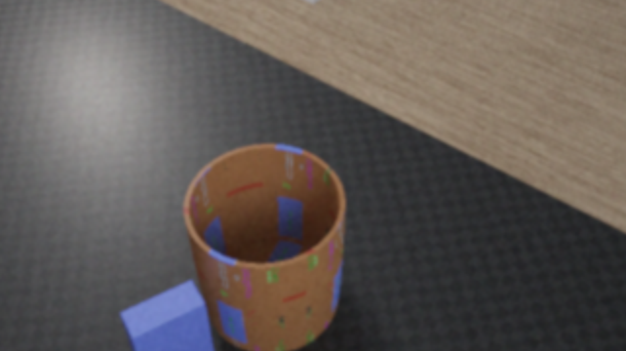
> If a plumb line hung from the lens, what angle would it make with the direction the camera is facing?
42°.
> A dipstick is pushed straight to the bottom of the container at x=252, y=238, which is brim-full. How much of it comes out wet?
5 in.
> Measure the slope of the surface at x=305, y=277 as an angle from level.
89°.
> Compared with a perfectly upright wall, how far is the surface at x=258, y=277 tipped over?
0°.
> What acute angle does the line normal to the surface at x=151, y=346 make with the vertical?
90°.
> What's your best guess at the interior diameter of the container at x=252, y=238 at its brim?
5 in.
